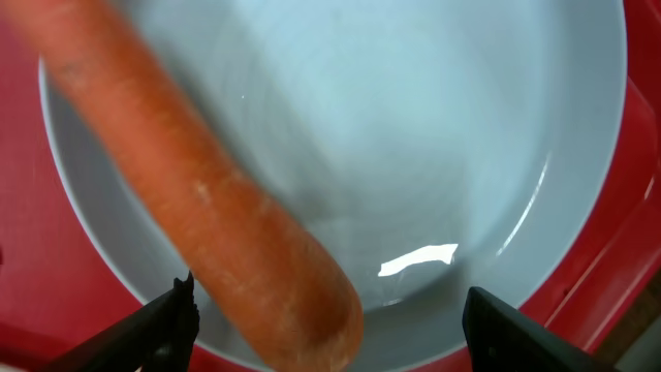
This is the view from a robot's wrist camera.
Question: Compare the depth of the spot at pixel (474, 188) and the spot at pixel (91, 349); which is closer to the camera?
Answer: the spot at pixel (91, 349)

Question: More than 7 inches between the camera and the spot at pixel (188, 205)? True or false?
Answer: false

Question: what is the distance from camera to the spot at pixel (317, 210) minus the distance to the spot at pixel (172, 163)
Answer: 1.7 inches

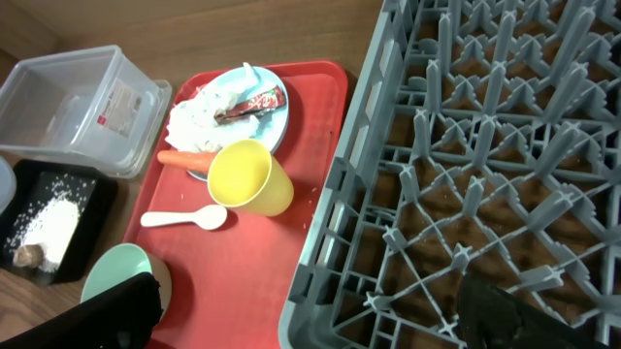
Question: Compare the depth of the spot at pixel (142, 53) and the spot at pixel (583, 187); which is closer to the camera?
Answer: the spot at pixel (583, 187)

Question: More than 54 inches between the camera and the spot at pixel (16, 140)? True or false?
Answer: false

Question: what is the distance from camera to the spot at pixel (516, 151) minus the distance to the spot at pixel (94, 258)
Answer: -6.9 inches

